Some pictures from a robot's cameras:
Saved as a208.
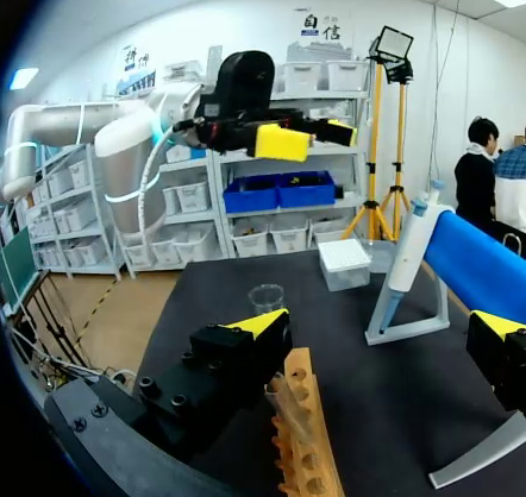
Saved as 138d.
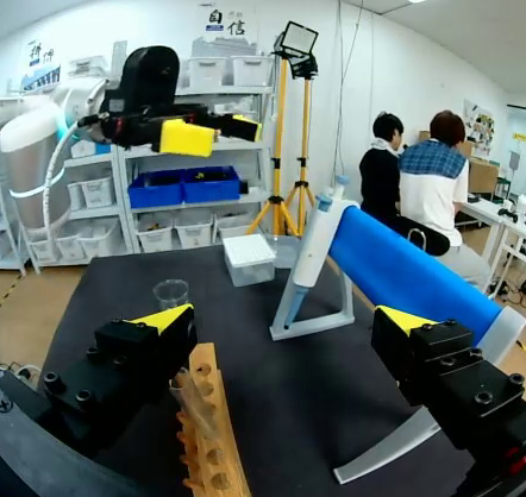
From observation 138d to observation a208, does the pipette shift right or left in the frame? right
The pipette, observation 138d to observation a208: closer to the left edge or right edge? right edge
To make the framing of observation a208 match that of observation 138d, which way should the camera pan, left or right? right
